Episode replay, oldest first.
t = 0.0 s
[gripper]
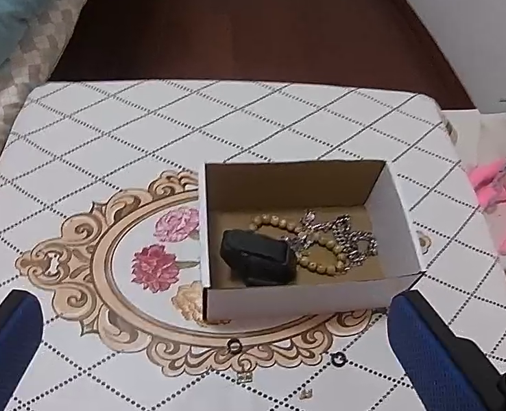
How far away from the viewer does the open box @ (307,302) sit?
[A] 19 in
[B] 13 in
[B] 13 in
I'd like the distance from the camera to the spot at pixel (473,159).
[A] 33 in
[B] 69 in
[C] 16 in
[A] 33 in
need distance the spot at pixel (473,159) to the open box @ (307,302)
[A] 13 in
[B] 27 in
[B] 27 in
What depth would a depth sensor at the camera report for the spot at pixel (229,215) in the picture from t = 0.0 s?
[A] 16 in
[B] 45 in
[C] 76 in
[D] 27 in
[A] 16 in
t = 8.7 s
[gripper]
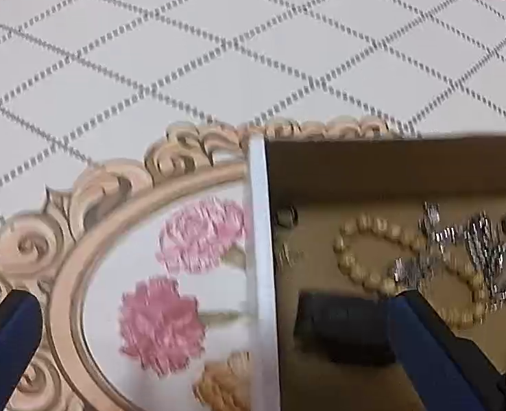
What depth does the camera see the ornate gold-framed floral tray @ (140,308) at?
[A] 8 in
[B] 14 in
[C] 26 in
[A] 8 in
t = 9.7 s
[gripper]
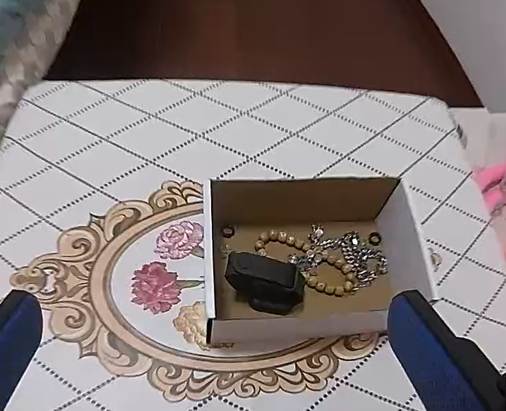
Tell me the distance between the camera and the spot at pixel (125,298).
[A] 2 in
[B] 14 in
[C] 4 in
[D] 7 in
[B] 14 in
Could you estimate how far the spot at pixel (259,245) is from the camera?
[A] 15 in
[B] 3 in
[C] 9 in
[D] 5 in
[A] 15 in
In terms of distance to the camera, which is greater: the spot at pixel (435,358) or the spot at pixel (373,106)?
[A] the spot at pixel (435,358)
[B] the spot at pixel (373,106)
[B] the spot at pixel (373,106)
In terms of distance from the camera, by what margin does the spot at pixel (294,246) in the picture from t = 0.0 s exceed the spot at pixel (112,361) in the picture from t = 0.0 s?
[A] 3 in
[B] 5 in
[A] 3 in
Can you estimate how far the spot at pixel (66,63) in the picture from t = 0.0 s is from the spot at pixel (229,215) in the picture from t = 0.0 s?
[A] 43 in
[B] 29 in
[A] 43 in
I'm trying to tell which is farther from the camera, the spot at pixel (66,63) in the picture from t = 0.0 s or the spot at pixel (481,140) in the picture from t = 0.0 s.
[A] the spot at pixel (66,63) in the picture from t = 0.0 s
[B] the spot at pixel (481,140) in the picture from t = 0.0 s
[A] the spot at pixel (66,63) in the picture from t = 0.0 s
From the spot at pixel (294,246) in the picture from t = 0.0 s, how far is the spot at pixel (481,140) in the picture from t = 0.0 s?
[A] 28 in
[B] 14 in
[A] 28 in
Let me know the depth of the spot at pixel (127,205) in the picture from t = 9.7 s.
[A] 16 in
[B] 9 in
[A] 16 in
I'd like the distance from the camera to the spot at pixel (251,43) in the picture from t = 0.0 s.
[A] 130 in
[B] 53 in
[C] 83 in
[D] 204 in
[B] 53 in
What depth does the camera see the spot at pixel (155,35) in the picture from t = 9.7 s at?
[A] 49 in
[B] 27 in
[A] 49 in
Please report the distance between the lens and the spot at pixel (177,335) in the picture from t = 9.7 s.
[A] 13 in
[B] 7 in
[A] 13 in
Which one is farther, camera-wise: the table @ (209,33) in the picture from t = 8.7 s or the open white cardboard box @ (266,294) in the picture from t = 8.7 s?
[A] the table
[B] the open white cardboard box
[A] the table
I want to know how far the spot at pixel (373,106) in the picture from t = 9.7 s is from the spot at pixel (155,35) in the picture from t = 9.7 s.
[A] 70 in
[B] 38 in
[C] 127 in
[B] 38 in
